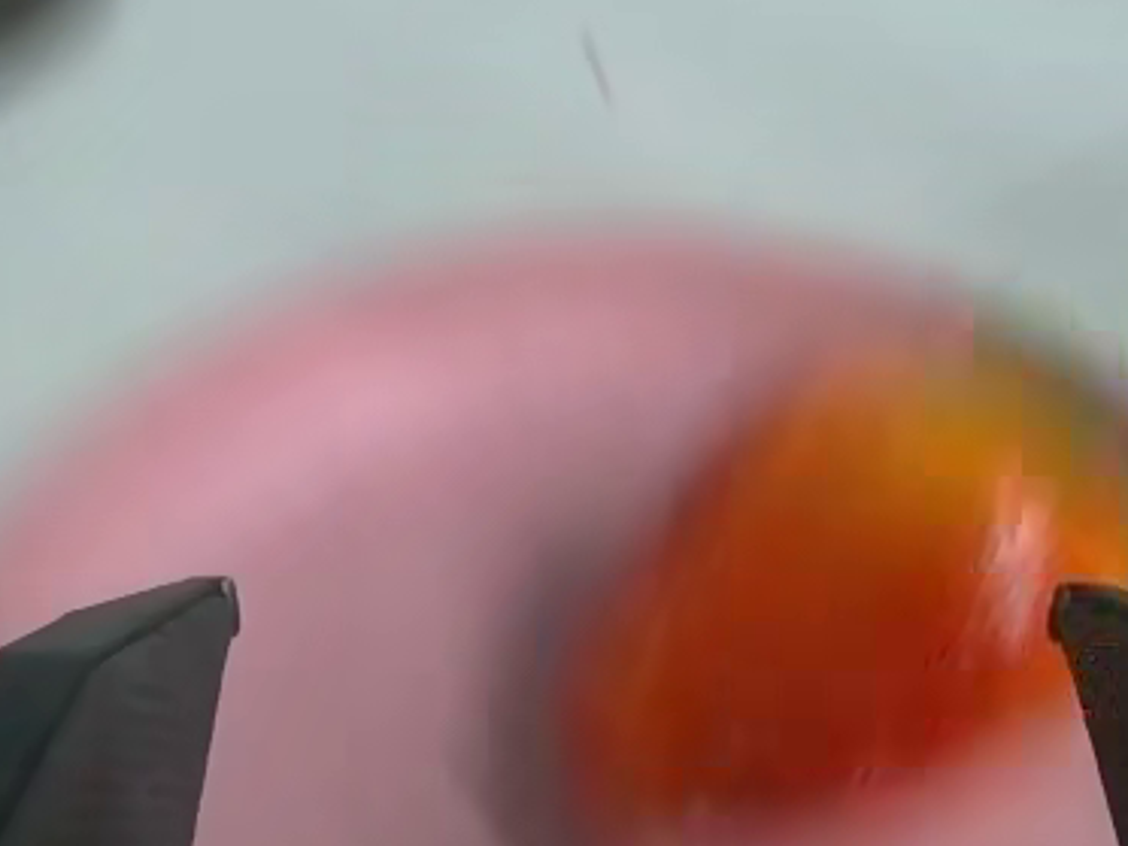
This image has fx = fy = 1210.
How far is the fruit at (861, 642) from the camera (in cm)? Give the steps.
Actual span ≈ 4.7 cm
Edge pixels: (754, 428), (924, 767)
Apparent span = √((924 − 754)² + (767 − 428)²) = 379 px
Depth = focal length × actual span / apparent span = 1210 × 4.7 / 379 = 15.0 cm
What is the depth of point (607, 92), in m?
0.29
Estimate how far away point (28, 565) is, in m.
0.17
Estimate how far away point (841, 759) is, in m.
0.15
